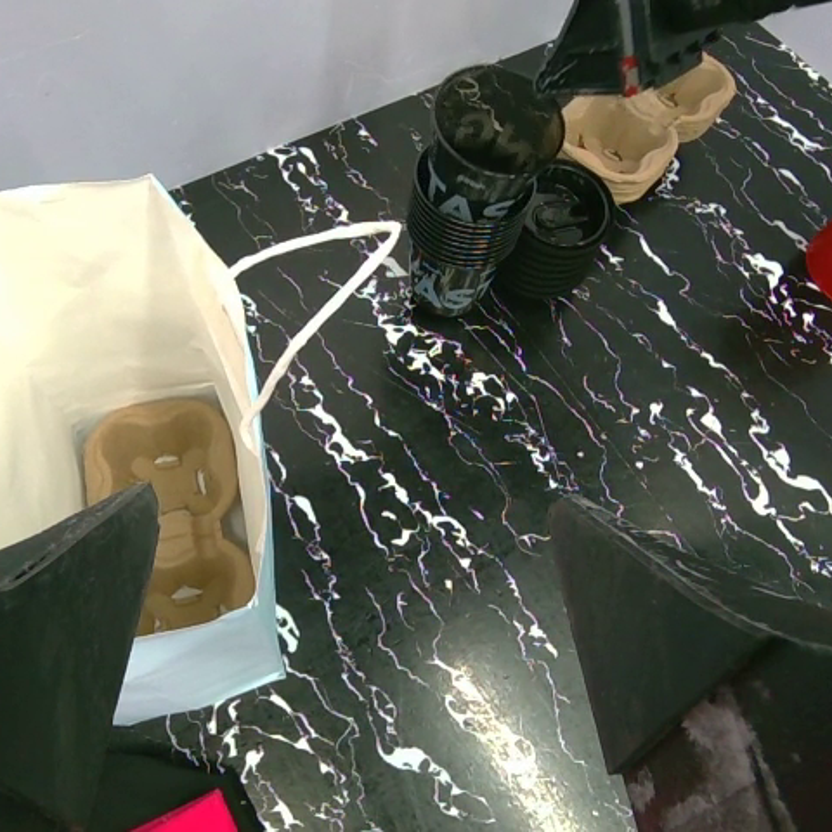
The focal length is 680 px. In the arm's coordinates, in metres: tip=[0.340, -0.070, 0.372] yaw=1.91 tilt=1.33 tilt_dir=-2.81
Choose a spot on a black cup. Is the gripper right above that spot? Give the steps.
Black cup: at (498, 134)
Going straight down, the gripper lands at: (337, 680)
Error right in the image ~ 0.093 m
Error up in the image ~ 0.313 m
Image right, in the arm's axes = (cos(yaw), sin(yaw)) = (cos(1.91), sin(1.91)) = (-0.333, 0.943)
Image up, in the arm's axes = (-sin(yaw), cos(yaw)) = (-0.943, -0.333)
Move = error right * image right + error up * image up = 0.093 * (-0.333, 0.943) + 0.313 * (-0.943, -0.333) = (-0.326, -0.017) m
Goal = tip + move = (0.340, -0.070) + (-0.326, -0.017) = (0.014, -0.087) m
Distance to move = sqrt((-0.326)**2 + (-0.017)**2) = 0.326 m
Lined up (within 0.02 m)? 0.326 >= 0.02, so no
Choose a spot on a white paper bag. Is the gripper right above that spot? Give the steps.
White paper bag: at (47, 307)
Going straight down, the gripper lands at: (337, 680)
Error right in the image ~ -0.165 m
Error up in the image ~ 0.170 m
Image right, in the arm's axes = (cos(yaw), sin(yaw)) = (cos(1.91), sin(1.91)) = (-0.333, 0.943)
Image up, in the arm's axes = (-sin(yaw), cos(yaw)) = (-0.943, -0.333)
Move = error right * image right + error up * image up = -0.165 * (-0.333, 0.943) + 0.170 * (-0.943, -0.333) = (-0.105, -0.212) m
Goal = tip + move = (0.340, -0.070) + (-0.105, -0.212) = (0.235, -0.282) m
Distance to move = sqrt((-0.105)**2 + (-0.212)**2) = 0.237 m
Lined up (within 0.02 m)? 0.237 >= 0.02, so no
